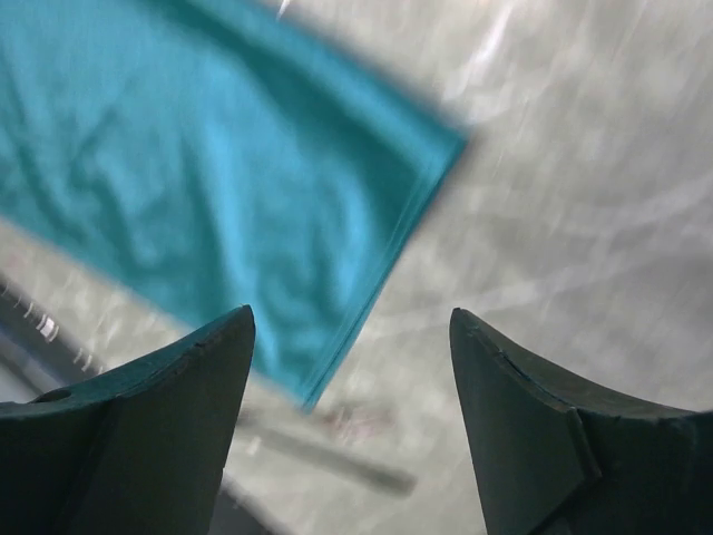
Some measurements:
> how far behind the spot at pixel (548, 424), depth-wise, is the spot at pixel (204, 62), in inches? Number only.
7.0
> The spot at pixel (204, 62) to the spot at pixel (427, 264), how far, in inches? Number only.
6.7
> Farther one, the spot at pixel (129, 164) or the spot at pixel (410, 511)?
spot at pixel (410, 511)
